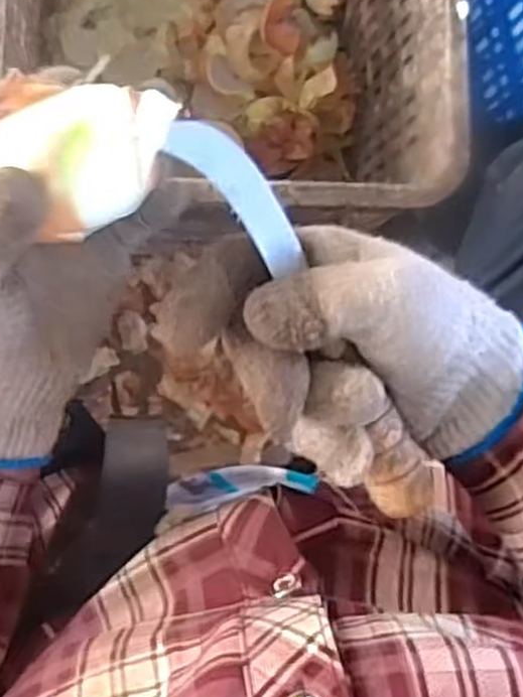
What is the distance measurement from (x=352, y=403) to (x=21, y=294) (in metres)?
0.128

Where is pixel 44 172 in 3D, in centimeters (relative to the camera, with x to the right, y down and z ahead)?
(-7.3, -5.9, 25.7)

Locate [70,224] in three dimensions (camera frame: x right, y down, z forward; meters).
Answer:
(-0.067, -0.044, 0.269)

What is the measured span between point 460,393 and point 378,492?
5.0 cm

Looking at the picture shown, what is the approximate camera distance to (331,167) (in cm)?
84.2

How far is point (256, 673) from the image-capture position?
22.7 centimetres

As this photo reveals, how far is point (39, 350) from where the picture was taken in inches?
11.88

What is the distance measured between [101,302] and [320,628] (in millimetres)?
161

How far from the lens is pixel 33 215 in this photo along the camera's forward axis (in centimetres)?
25.5

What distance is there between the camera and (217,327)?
29.0 cm

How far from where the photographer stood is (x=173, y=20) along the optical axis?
827 millimetres

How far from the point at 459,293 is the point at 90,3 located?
0.684 metres

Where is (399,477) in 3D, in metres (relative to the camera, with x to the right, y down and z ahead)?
(0.051, 0.049, 0.317)

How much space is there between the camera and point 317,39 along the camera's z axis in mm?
841

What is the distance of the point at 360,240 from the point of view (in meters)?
0.315

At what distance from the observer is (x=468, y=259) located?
0.533 meters

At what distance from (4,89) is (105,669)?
8.25 inches
